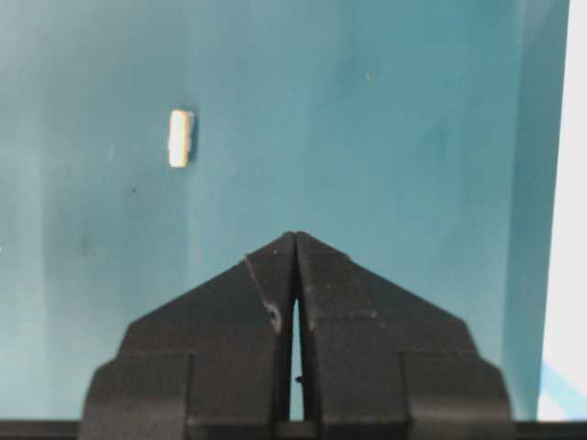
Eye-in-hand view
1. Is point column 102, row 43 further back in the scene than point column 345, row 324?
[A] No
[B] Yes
B
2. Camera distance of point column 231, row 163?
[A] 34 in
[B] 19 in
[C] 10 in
C
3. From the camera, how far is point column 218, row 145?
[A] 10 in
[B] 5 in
A
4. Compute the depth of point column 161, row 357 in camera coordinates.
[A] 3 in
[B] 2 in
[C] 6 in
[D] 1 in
A
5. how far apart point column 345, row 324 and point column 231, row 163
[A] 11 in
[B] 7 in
B
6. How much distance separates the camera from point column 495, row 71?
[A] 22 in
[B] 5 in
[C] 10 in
C
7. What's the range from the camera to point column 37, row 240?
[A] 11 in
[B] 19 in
A
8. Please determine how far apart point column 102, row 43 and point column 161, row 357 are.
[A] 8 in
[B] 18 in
A
